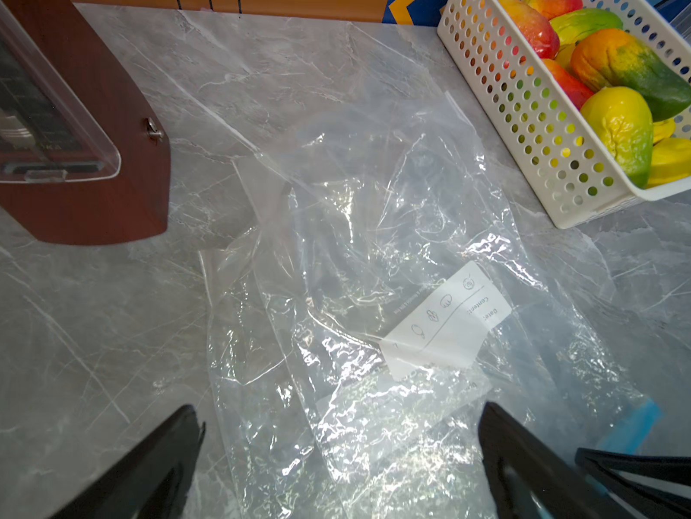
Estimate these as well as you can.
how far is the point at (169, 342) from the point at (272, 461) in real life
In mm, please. Roughly 109 mm in a straight line.
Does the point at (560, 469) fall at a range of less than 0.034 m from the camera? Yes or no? no
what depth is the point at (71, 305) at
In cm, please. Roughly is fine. That's 21 cm.
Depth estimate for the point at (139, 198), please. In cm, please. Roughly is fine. About 21 cm from the camera.
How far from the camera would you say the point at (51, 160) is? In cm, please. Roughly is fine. Close to 17 cm.
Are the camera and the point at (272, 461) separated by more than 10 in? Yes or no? no
